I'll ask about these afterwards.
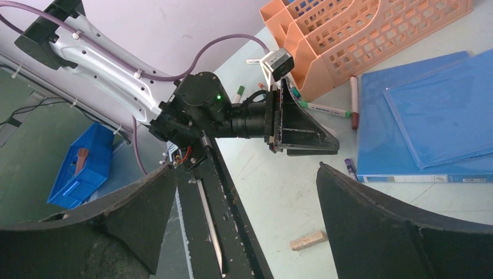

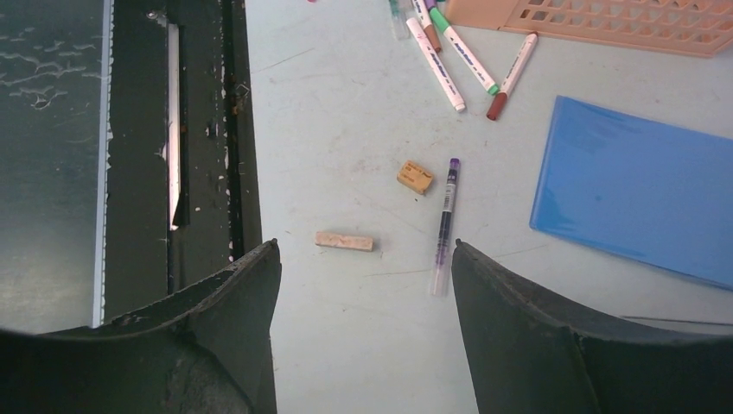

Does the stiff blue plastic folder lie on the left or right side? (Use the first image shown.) right
